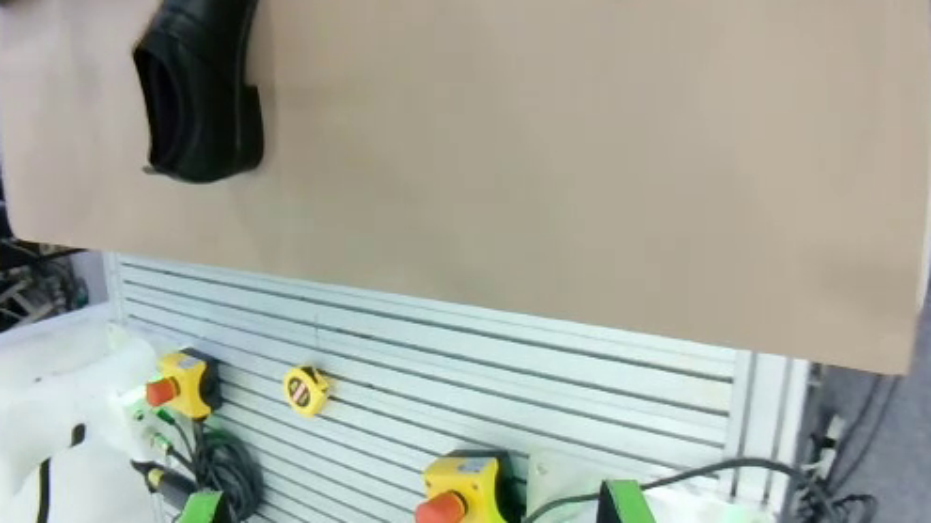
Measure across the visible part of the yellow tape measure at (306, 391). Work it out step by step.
Physical size ≈ 6.2 cm
Edge pixels: (288, 373), (323, 408)
Size in the image = √((323 − 288)² + (408 − 373)²) = 49 px
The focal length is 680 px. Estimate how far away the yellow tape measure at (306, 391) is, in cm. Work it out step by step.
Distance = focal length × physical size ÷ size in the image = 680 × 6.2 ÷ 49 = 86.0 cm
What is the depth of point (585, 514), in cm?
60.2
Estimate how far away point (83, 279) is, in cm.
291.3
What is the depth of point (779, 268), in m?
0.35
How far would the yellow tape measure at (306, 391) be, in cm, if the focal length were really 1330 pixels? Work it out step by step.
Distance = focal length × physical size ÷ size in the image = 1330 × 6.2 ÷ 49 = 168.3 cm
